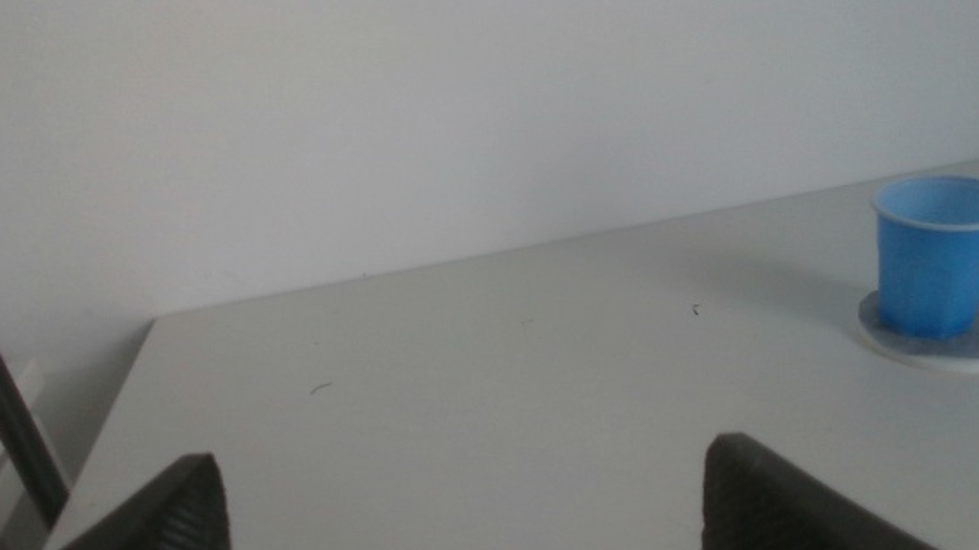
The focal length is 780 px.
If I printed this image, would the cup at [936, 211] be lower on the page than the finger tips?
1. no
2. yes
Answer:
1
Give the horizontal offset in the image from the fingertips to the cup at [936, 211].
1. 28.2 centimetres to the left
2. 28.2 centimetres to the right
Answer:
2
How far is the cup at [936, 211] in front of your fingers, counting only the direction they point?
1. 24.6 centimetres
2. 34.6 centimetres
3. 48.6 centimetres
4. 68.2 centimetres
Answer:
2
